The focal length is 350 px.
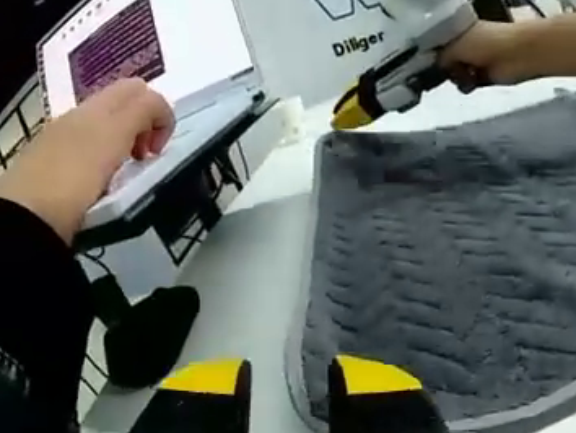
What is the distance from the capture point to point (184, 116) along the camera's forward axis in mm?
349

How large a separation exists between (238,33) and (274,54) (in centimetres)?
248.1

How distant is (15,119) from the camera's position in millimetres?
3602

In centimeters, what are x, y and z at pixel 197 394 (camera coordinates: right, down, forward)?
(-2.5, 5.0, 8.5)

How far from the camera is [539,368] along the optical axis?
0.336 ft

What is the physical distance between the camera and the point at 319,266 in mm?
238

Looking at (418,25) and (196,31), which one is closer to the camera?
(418,25)

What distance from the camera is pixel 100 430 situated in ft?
0.54

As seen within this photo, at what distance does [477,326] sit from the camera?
0.455 ft

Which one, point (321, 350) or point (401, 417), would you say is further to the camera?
point (321, 350)

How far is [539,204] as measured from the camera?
18.7 cm

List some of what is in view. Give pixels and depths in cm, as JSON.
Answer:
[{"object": "laptop", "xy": [158, 64], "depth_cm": 34.6}]

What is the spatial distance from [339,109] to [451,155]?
12.6 centimetres

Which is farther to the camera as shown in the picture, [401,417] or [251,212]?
[251,212]

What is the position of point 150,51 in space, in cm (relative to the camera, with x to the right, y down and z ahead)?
(-16.0, -19.1, 34.6)

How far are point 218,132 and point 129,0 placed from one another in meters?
0.29

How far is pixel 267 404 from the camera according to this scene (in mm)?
156

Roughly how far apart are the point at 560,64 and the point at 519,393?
0.24 meters
